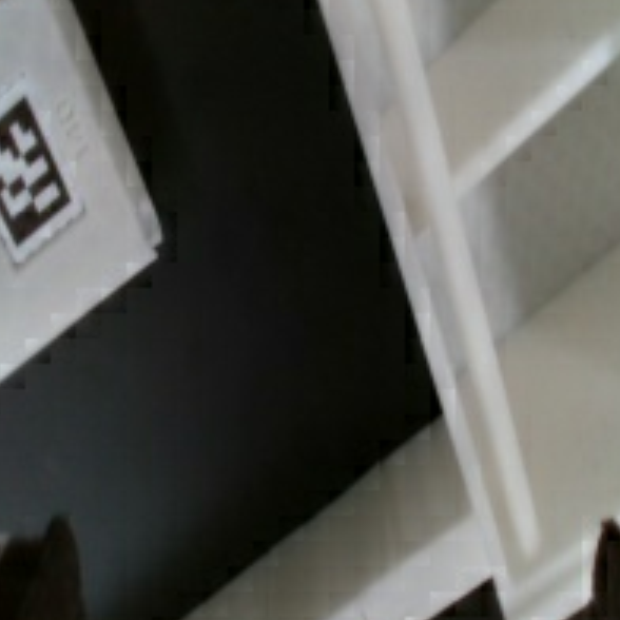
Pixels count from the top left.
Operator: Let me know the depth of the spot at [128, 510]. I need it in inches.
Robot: approximately 7.8 inches
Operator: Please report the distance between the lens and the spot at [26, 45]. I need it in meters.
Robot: approximately 0.132 meters
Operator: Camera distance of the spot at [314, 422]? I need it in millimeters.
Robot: approximately 188 millimeters
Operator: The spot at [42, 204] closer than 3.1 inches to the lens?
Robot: no
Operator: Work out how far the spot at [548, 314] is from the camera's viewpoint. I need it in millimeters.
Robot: approximately 174 millimeters
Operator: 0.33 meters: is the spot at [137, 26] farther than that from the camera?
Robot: no
